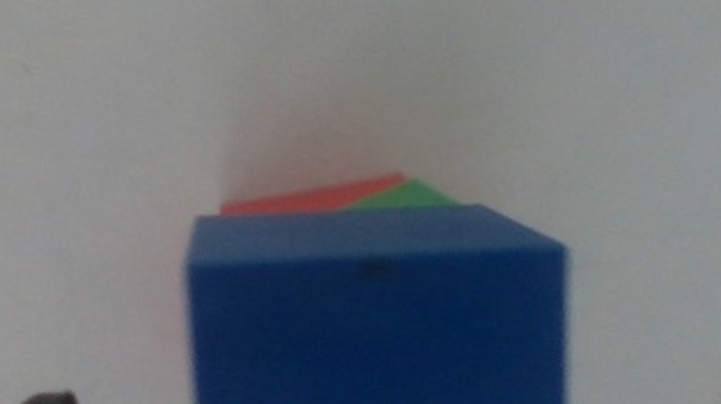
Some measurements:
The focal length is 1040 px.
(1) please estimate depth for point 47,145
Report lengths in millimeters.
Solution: 244 mm.
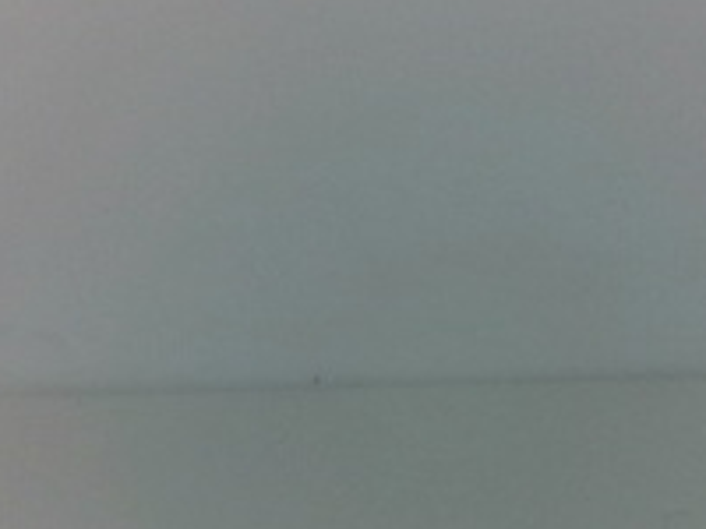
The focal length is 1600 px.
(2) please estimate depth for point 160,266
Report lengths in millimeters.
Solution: 645 mm.
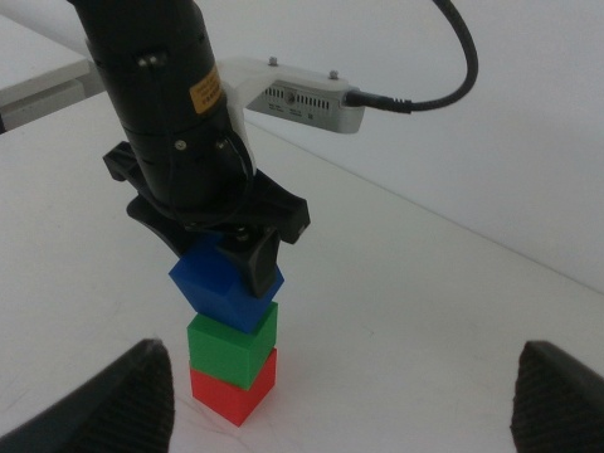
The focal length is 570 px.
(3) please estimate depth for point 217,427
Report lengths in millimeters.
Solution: 463 mm.
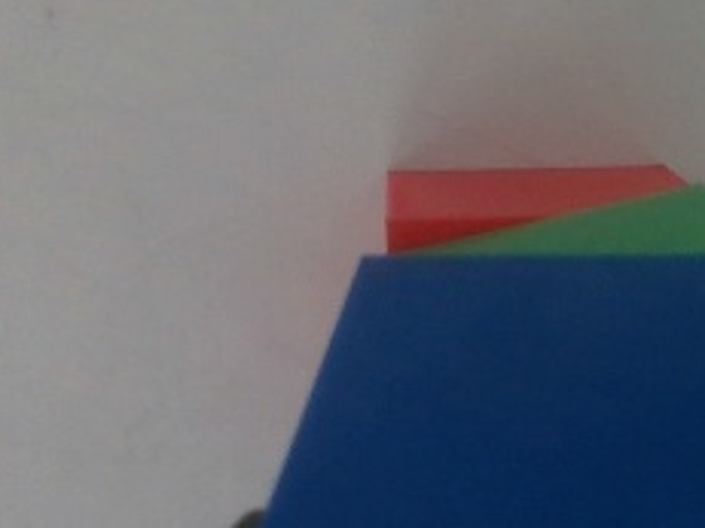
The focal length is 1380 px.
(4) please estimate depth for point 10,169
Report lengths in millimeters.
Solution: 245 mm.
